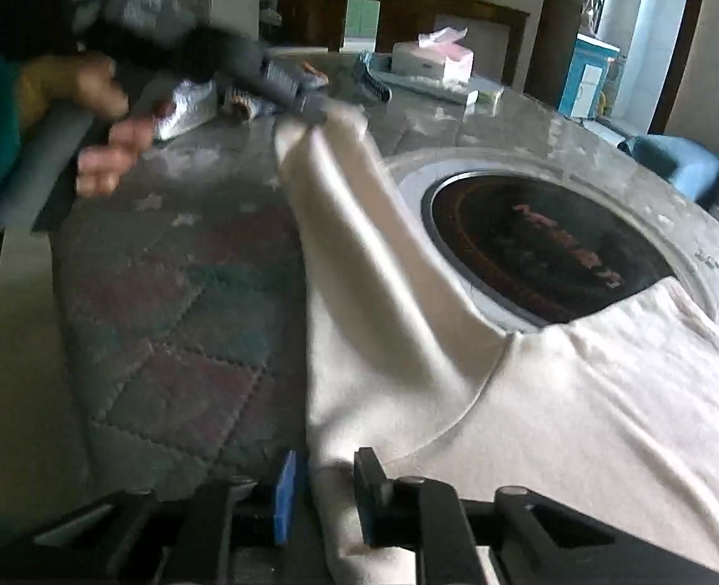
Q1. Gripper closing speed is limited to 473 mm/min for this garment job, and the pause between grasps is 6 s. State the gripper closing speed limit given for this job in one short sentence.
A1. The gripper closing speed limit is 473 mm/min.

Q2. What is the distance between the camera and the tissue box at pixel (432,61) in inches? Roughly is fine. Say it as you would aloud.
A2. Twenty-four inches

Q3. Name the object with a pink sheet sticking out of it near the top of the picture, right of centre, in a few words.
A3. A tissue box

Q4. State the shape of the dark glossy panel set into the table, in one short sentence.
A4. The dark glossy panel is round.

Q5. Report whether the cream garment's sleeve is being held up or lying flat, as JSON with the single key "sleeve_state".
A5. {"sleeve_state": "held up"}

